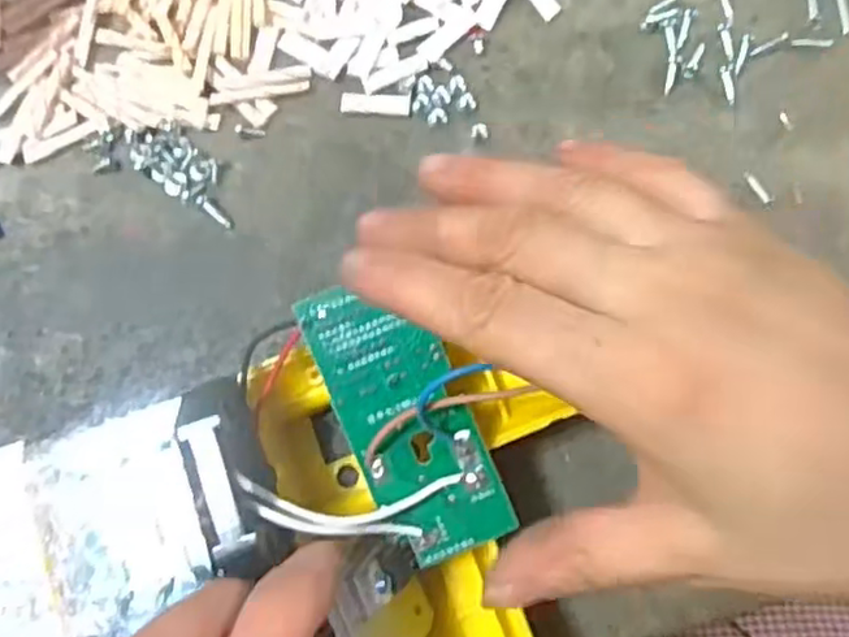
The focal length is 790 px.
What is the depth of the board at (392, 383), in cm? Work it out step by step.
Edges: (338, 289), (452, 557)
Real size ≈ 7.8 cm
Size in pixels = √((452 − 338)² + (557 − 289)²) = 291 px
Depth = focal length × real size ÷ size in pixels = 790 × 7.8 ÷ 291 = 21.2 cm
